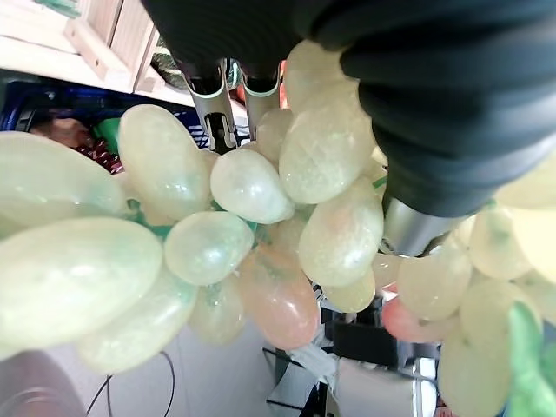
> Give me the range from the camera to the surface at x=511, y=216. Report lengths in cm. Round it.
I'd say 9 cm.
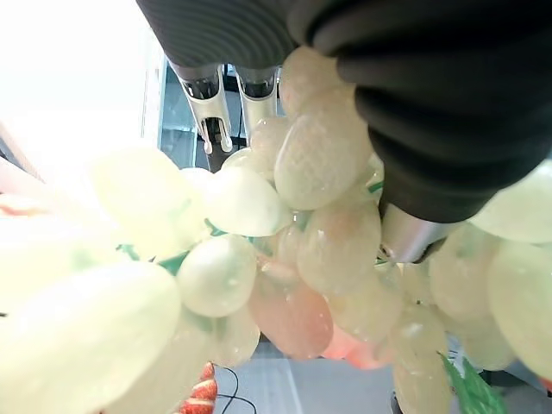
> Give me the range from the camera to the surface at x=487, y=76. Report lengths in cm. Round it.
I'd say 4 cm.
